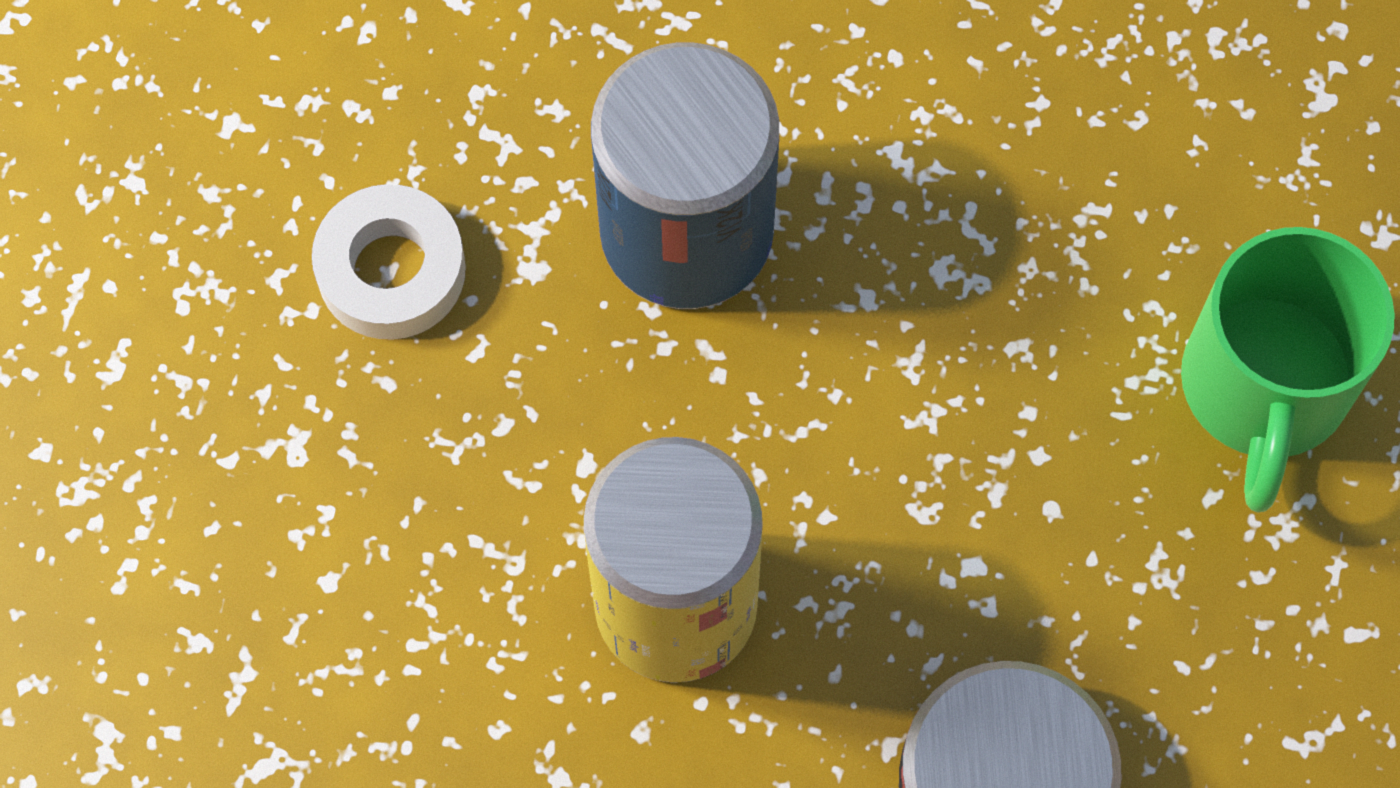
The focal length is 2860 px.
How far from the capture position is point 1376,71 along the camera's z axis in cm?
124.7

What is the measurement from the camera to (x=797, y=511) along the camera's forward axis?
1181 mm

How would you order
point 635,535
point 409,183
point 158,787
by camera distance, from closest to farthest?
point 635,535 < point 158,787 < point 409,183

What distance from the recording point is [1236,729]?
1.150m

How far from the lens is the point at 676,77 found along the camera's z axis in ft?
3.692

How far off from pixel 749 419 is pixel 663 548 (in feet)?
0.513

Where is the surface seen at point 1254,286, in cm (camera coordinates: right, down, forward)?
(23.1, -4.5, 119.1)

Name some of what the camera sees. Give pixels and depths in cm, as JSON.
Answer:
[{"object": "mug", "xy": [1289, 338], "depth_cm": 120.2}, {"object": "can", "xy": [686, 174], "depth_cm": 111.2}]

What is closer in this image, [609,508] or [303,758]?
[609,508]

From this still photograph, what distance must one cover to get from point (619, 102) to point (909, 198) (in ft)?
0.537

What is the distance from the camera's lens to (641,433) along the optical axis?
119.2cm

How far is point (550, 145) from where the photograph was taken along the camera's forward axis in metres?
1.236

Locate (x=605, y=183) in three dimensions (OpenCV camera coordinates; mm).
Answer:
(-37, -83, 1126)

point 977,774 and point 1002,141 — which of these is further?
point 1002,141

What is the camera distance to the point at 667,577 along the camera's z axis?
1.045 m

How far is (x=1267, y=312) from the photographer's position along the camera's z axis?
1.206 m

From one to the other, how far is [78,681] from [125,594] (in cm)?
4.0

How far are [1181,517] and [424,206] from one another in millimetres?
341
